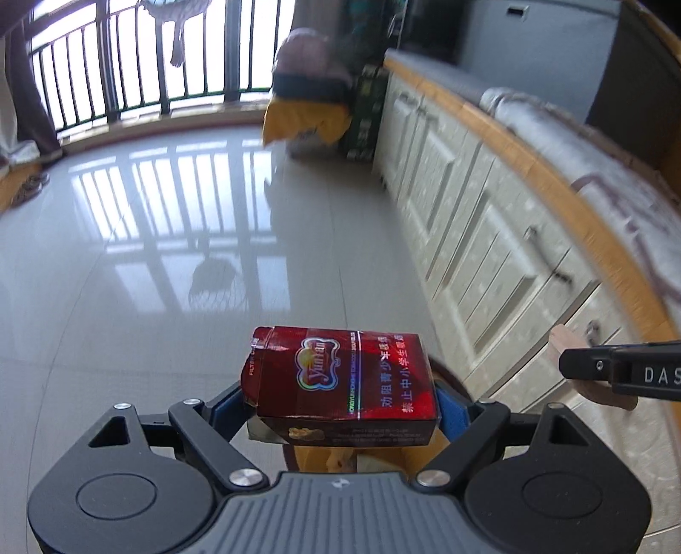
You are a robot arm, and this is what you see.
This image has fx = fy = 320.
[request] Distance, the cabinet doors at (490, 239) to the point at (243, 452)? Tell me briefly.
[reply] Roughly 60.4 centimetres in a straight line.
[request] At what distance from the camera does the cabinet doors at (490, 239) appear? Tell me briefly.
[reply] That's 50.3 centimetres.
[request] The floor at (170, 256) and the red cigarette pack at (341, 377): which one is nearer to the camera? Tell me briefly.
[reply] The red cigarette pack is nearer.
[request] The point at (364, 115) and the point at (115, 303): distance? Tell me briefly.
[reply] That's roughly 115.9 centimetres.
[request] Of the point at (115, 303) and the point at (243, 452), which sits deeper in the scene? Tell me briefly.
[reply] I think the point at (115, 303).
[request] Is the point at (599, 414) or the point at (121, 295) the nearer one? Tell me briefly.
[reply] Pretty sure it's the point at (599, 414).
